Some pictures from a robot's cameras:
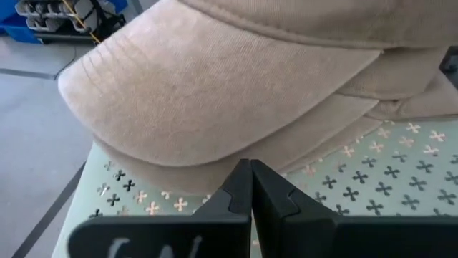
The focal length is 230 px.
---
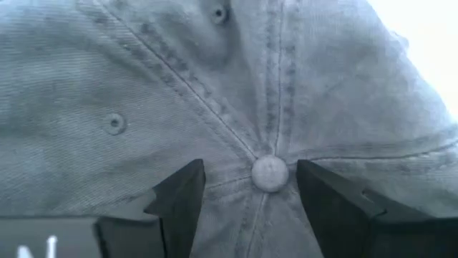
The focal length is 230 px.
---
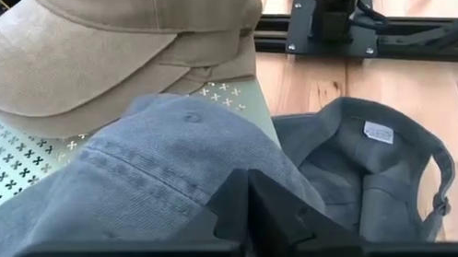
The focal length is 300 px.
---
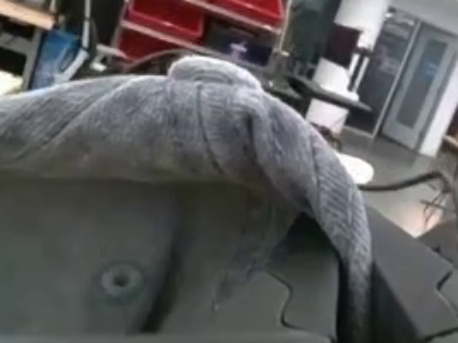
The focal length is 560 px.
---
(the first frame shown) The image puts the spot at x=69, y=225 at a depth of 0.13 m.
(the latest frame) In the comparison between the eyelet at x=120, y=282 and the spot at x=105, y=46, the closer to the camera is the eyelet at x=120, y=282.
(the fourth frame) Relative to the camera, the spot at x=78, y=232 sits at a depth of 0.12 m.
